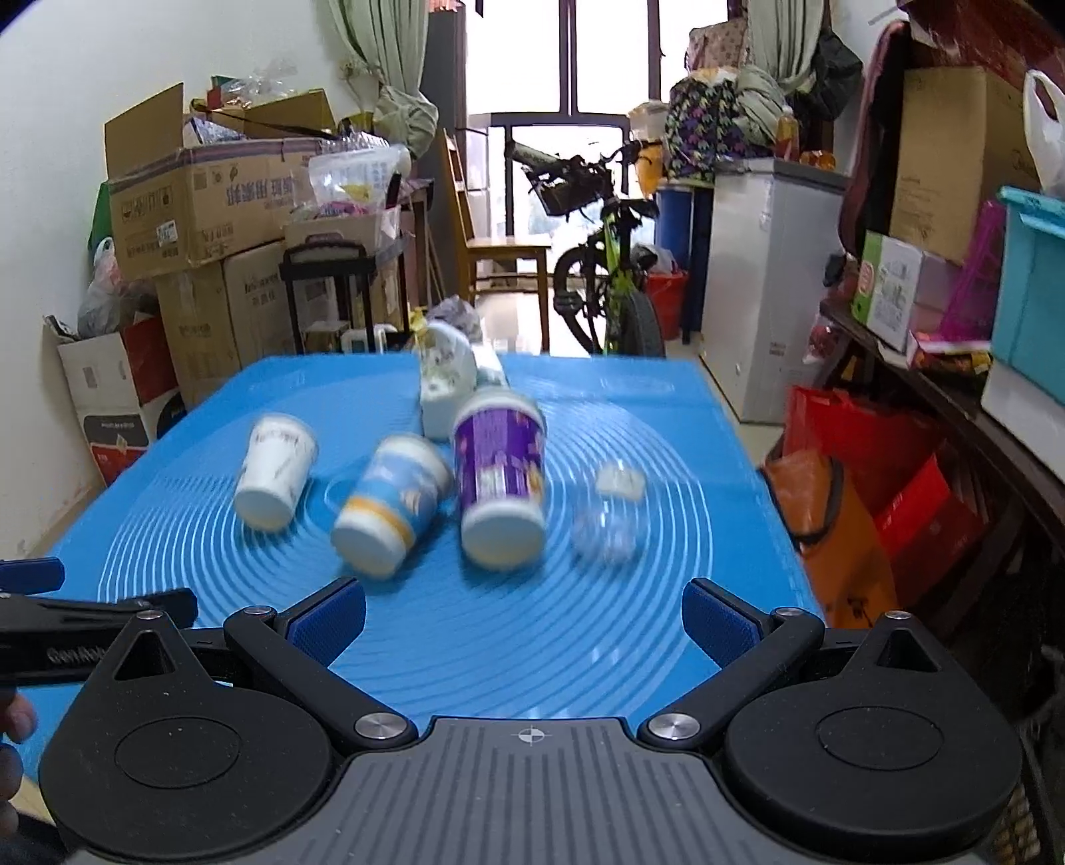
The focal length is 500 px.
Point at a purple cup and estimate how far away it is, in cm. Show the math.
Pixel: (501, 470)
Edges: (455, 478), (544, 478)
Size in the image = 544 - 455 = 89 px
True size ≈ 6.0 cm
Depth = focal length × true size / size in the image = 500 × 6.0 / 89 = 33.7 cm
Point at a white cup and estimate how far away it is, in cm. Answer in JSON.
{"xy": [275, 470], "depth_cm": 34.6}
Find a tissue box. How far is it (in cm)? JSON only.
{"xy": [446, 392], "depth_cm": 45.5}
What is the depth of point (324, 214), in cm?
79.9
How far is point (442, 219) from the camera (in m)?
1.824
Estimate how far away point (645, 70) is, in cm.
223.3
